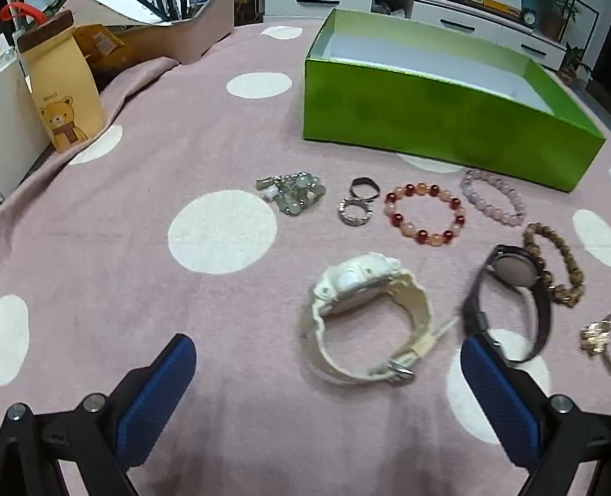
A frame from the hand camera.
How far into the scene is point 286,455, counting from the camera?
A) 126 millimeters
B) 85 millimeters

A)

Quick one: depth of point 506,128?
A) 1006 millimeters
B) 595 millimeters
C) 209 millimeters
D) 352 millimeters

C)

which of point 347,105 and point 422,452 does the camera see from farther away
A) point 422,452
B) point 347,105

B)

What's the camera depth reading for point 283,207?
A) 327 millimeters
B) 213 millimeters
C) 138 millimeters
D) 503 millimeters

B)

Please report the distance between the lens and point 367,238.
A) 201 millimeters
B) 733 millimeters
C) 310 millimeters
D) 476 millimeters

A)

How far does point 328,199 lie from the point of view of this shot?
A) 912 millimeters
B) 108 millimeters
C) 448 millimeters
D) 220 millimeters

D)

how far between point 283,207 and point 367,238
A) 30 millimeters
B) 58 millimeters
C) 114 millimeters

B)

